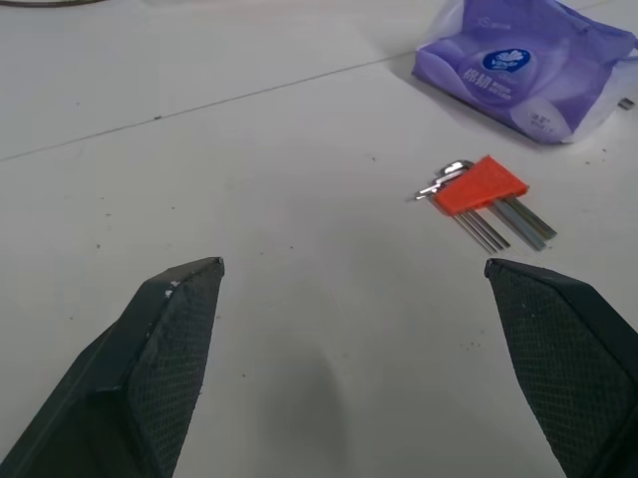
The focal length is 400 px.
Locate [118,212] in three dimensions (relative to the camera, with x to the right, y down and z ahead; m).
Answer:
(-0.096, -0.013, 0.187)

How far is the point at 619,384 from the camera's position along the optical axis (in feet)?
0.193

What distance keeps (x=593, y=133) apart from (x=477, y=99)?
0.279 ft

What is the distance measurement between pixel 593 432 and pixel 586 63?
0.235m

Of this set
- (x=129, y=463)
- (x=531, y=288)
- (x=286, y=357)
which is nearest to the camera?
(x=129, y=463)

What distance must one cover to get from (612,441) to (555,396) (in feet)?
0.046

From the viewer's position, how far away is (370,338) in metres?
0.147

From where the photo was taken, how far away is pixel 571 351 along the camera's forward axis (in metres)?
0.069

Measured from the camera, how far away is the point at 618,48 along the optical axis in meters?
0.215

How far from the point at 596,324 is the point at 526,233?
0.148 meters

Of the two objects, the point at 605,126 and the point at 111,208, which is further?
the point at 605,126

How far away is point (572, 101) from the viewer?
229 mm

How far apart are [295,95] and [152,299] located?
225 millimetres

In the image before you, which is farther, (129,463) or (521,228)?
(521,228)

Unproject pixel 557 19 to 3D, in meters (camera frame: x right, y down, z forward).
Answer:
(0.143, -0.134, 0.234)

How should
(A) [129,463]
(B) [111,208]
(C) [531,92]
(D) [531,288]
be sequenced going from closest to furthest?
1. (A) [129,463]
2. (D) [531,288]
3. (B) [111,208]
4. (C) [531,92]

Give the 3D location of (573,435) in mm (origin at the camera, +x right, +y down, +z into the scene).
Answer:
(44, 34, 68)

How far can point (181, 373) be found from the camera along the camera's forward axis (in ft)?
0.240

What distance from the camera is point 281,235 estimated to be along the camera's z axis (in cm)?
18.2

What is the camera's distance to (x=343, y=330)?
14.9cm

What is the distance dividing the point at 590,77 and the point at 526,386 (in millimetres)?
217

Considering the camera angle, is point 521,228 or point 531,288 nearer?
point 531,288

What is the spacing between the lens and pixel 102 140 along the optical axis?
0.221m
